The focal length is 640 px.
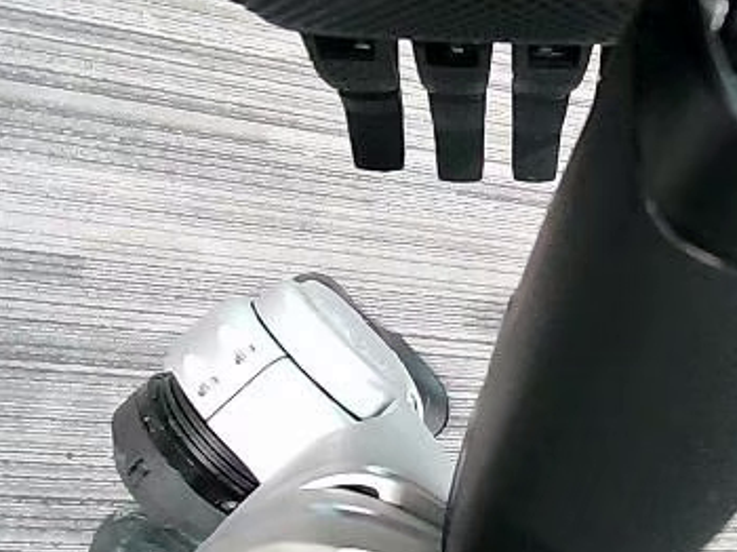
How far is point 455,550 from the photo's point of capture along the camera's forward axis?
0.327 feet

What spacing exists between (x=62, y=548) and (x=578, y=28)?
63.6cm

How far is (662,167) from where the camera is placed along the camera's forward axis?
55 millimetres

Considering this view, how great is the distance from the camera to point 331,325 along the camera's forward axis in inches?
11.64

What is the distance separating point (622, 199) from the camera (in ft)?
0.20

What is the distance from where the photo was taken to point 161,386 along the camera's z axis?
0.30 meters

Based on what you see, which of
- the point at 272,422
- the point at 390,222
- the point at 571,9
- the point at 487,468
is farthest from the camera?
the point at 390,222

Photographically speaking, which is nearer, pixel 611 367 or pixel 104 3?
pixel 611 367

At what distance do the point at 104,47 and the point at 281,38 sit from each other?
0.14m

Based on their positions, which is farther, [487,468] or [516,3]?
[487,468]

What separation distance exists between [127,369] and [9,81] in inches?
10.02

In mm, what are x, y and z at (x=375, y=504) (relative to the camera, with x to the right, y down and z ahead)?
(2, 54, 158)

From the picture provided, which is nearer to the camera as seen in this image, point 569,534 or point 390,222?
point 569,534

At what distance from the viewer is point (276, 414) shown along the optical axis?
266mm

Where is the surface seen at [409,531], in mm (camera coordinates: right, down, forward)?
(9, 55, 142)

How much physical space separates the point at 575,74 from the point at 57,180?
0.56m

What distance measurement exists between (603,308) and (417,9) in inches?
1.48

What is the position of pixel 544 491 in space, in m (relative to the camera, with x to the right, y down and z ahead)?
(0.022, 0.028, 0.080)

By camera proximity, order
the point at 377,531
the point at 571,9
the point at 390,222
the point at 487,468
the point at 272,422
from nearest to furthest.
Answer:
the point at 571,9 < the point at 487,468 < the point at 377,531 < the point at 272,422 < the point at 390,222

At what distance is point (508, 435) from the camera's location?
0.08 metres

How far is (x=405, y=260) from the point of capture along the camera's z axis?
23.25 inches

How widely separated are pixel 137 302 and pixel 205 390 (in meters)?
0.34

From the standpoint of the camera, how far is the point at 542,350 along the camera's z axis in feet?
0.24
